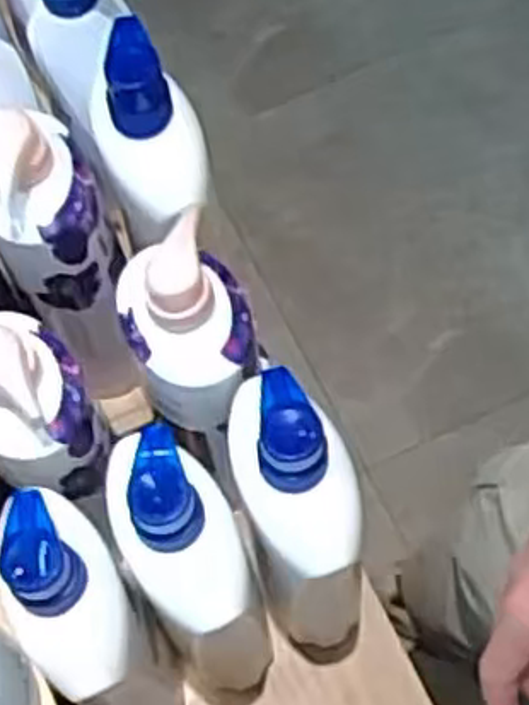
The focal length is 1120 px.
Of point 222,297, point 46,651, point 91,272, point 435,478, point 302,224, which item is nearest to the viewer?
point 46,651

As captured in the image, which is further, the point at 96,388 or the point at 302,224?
the point at 302,224

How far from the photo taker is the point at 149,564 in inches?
22.26

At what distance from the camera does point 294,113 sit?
71.81 inches

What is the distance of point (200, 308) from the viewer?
0.598m

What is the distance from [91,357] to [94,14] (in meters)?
0.221

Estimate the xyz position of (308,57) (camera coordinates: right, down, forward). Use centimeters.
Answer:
(7.0, -46.0, 187.0)

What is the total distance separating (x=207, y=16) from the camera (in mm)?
1918

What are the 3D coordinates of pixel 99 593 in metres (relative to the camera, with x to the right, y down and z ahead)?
(-0.085, 0.124, 0.567)

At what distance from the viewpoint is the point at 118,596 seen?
1.869ft

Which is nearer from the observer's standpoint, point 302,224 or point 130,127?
point 130,127

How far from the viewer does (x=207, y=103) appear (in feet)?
6.010

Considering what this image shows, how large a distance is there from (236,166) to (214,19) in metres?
0.302

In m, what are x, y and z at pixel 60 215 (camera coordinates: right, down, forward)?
(-0.115, -0.075, 0.656)

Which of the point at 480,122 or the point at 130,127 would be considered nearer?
the point at 130,127

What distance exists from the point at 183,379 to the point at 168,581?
0.367 ft

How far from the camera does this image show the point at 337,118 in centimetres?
182.3

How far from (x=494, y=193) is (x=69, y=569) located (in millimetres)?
1376

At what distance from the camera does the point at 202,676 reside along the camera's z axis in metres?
0.735

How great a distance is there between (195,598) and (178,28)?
4.853ft

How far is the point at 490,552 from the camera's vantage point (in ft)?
2.285

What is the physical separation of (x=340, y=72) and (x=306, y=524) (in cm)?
139.5

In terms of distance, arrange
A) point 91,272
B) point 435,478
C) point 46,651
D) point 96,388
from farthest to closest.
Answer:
point 435,478 > point 96,388 > point 91,272 > point 46,651
